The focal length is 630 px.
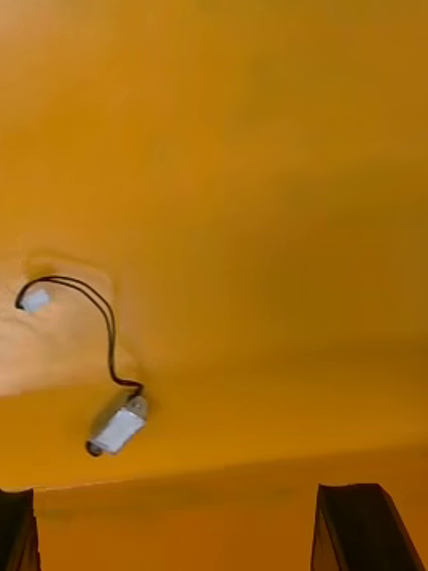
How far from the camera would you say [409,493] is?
240 millimetres

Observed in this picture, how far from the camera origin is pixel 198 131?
18.0cm

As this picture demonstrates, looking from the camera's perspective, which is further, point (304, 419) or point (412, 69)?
point (304, 419)

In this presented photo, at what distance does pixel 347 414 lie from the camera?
0.242 meters

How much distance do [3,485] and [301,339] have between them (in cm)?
12.8

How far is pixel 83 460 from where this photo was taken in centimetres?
24.2

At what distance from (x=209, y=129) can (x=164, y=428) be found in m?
0.115

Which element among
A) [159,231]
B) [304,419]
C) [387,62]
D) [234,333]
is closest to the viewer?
[387,62]

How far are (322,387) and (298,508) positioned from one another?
4.5 centimetres

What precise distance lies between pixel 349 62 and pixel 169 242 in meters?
0.076

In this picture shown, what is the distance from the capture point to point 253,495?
245 millimetres

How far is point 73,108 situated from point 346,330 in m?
0.118

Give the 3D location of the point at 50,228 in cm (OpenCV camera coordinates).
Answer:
(-5.1, -1.8, 19.2)

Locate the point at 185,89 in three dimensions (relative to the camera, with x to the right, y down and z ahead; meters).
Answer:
(-0.008, -0.056, 0.173)

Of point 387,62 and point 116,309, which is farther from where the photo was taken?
point 116,309

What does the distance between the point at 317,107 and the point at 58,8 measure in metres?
0.078

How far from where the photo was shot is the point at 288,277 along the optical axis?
0.209 meters

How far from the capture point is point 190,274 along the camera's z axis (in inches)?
8.06

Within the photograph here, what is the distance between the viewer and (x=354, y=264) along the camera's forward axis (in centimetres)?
20.8

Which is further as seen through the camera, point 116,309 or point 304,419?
point 304,419

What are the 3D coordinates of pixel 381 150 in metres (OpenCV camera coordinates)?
(0.050, -0.041, 0.188)

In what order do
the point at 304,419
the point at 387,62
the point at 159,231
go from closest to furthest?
the point at 387,62
the point at 159,231
the point at 304,419

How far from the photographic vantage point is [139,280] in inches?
8.05
